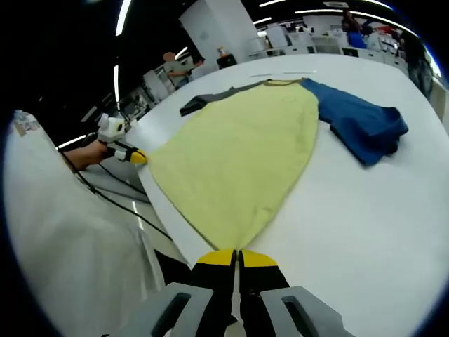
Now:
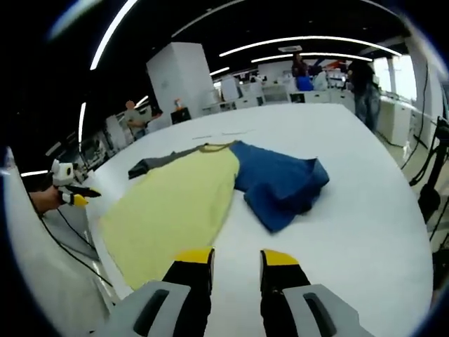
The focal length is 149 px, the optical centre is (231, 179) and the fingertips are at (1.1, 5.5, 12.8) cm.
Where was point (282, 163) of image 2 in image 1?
[359, 105]
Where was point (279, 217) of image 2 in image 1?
[371, 152]
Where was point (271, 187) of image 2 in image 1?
[357, 122]
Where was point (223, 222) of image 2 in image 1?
[312, 150]
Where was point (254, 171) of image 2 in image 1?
[332, 107]
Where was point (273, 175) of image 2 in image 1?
[354, 114]
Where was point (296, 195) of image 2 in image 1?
[384, 134]
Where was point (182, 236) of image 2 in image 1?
[264, 164]
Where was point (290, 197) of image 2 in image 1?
[380, 135]
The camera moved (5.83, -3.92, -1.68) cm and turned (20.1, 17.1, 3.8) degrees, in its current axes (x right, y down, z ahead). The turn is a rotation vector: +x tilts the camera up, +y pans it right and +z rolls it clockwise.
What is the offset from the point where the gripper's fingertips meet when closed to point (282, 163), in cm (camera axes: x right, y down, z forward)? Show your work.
In image 1: (359, 105)
Lens distortion: too large to triangulate
Depth by eye ≈ 28.2 cm
Right of the camera ≈ 10.0 cm
Down from the camera ≈ -3.2 cm
Offset = (right, down, depth) - fingertips = (10.0, -3.2, 28.2) - (1.1, 5.5, 12.8) = (8.9, -8.7, 15.4) cm
Between the fingers? no
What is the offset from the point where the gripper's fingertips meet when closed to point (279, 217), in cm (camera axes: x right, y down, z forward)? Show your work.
In image 1: (371, 152)
Lens distortion: too large to triangulate
Depth by eye ≈ 17.9 cm
Right of the camera ≈ 6.1 cm
Down from the camera ≈ 4.9 cm
Offset = (right, down, depth) - fingertips = (6.1, 4.9, 17.9) - (1.1, 5.5, 12.8) = (5.0, -0.6, 5.1) cm
Between the fingers? no
